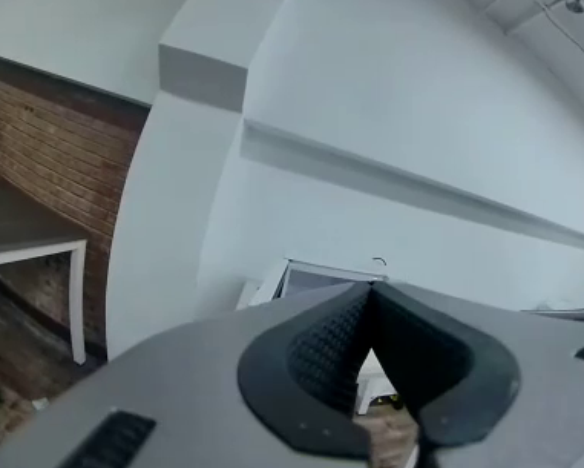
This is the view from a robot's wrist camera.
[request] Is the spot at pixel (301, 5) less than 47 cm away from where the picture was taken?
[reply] no
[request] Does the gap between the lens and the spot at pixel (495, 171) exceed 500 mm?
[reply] yes
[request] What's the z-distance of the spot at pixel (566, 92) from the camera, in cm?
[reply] Maybe 97.0 cm.
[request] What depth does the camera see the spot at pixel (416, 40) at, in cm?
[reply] Depth: 91.4 cm.
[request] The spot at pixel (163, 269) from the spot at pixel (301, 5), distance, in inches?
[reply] Approximately 56.2 in.
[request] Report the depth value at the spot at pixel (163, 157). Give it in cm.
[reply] It's roughly 93.2 cm from the lens.
